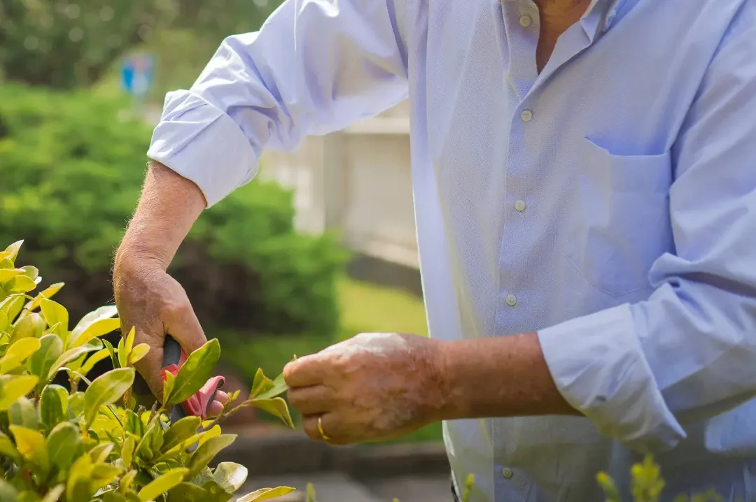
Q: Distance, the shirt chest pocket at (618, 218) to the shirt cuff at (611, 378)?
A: Approximately 22 cm.
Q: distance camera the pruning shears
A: Its depth is about 128 cm.
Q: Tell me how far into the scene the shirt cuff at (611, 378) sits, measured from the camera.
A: Close to 115 cm.
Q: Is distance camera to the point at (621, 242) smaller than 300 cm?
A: Yes
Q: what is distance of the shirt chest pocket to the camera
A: About 132 cm from the camera.
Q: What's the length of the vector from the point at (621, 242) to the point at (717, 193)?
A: About 14 cm.
